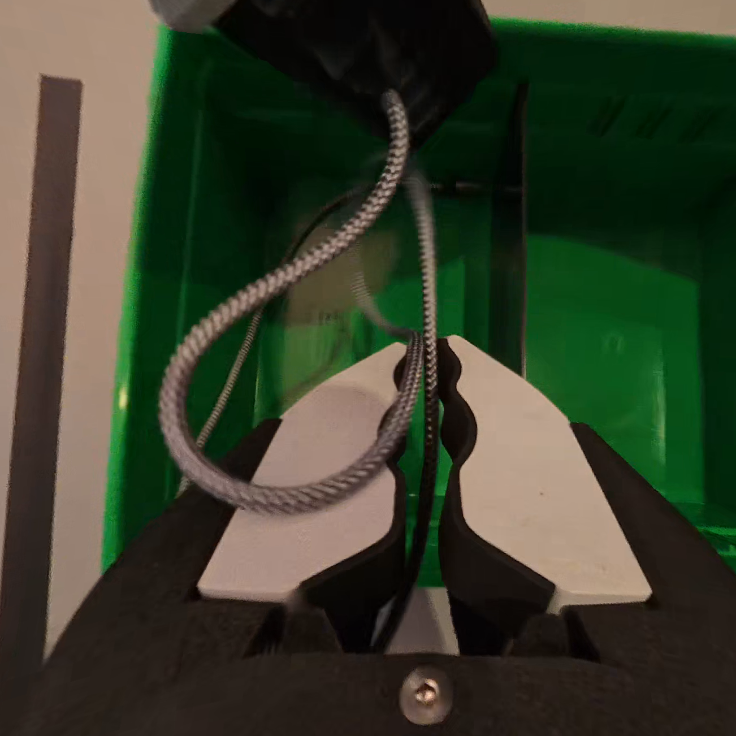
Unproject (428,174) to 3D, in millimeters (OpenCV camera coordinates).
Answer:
(37, -113, 264)

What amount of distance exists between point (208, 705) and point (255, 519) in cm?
2.9

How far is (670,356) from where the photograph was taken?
250 millimetres

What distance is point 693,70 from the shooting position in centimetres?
17.7

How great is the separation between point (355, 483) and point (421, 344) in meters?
0.053

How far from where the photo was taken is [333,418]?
0.097 m

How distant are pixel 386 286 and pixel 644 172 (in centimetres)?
15.9

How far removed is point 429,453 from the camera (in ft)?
0.390

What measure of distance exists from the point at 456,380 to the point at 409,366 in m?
0.013

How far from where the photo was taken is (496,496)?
75mm

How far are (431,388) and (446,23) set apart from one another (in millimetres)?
90

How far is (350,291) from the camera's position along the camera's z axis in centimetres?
27.0

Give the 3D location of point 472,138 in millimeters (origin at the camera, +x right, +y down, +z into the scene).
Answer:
(54, -117, 229)

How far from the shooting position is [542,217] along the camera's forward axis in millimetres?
267

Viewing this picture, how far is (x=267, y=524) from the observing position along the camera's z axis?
7.5 centimetres

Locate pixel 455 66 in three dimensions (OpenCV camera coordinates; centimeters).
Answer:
(2.5, -8.3, 12.5)

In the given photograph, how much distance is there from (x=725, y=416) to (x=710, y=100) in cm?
16.0

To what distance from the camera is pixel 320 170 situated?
270mm
